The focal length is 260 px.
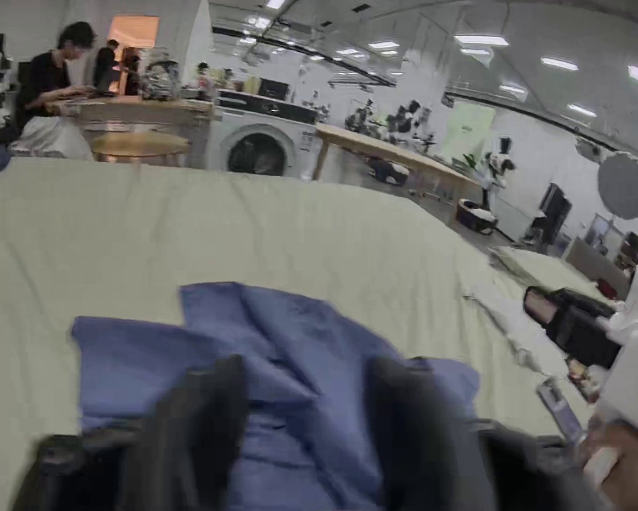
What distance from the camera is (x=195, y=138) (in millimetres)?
1383

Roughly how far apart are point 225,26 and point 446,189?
291.20 inches

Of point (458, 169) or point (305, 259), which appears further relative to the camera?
point (458, 169)

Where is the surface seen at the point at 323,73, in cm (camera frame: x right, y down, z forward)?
(21.1, -546.1, 662.7)

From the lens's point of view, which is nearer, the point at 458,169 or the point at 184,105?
the point at 184,105

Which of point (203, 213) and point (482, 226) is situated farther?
point (482, 226)

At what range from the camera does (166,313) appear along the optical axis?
306 mm

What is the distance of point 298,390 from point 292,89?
8324 mm

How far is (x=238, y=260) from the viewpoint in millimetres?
451

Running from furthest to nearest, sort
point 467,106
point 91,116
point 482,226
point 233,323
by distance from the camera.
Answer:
point 467,106, point 482,226, point 91,116, point 233,323

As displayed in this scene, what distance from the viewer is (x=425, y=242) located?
78.9 centimetres

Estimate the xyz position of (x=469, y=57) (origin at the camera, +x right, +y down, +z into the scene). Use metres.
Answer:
(4.607, -5.791, 5.428)

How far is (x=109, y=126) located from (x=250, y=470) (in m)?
1.70

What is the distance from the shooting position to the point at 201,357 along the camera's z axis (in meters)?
0.28

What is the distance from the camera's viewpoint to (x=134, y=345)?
9.78 inches

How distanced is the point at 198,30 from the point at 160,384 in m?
7.27

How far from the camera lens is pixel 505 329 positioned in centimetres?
48.4

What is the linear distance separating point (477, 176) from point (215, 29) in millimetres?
7750

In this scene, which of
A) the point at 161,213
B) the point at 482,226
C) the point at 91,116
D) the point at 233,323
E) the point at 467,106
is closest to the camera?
the point at 233,323

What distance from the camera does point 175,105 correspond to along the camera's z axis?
1.11 m

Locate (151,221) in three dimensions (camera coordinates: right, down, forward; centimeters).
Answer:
(-34.3, -6.7, 45.8)

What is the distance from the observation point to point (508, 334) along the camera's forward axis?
471 mm

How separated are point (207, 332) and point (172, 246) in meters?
0.20
